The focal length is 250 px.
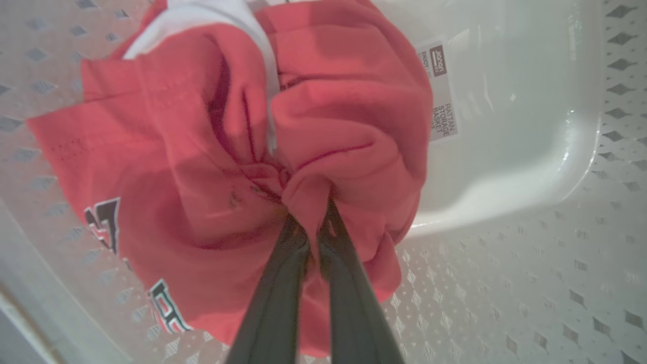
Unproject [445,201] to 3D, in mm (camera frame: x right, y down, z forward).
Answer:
(88, 19, 178)

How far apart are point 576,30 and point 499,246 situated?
13.0 centimetres

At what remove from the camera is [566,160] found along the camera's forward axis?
0.486 feet

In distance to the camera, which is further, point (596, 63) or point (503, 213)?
point (503, 213)

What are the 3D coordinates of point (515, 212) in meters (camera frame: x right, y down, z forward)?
(0.134, 0.027, 0.170)

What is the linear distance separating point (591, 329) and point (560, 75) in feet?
0.424

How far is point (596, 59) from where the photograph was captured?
0.364 feet

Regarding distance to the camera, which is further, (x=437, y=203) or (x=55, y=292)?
(x=437, y=203)

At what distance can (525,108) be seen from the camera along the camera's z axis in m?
0.147

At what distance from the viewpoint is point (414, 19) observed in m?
0.144

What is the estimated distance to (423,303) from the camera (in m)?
0.158

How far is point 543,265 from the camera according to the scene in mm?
142

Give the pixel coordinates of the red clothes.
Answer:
[343, 127]

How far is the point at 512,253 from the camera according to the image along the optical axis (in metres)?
0.158

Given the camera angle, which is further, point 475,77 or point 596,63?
point 475,77

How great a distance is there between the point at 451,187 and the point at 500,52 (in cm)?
8.7

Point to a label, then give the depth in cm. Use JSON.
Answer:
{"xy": [442, 96], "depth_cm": 15.5}

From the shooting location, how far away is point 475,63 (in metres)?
0.146
